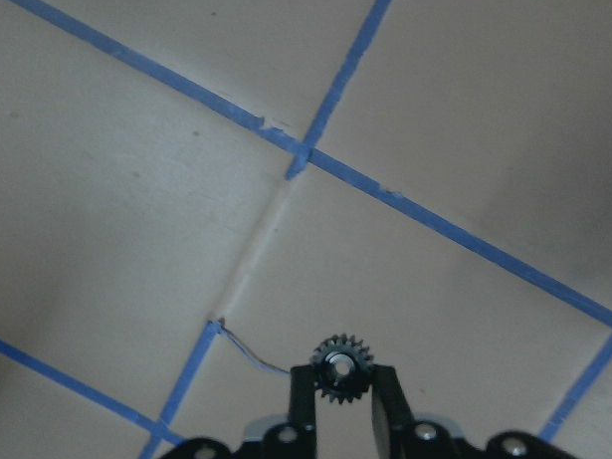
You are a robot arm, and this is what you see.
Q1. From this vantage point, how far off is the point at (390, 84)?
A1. 11.7 inches

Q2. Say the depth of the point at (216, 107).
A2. 12.2 inches

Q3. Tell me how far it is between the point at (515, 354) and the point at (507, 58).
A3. 7.8 inches

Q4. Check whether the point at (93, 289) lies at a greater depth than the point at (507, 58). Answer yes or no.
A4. yes

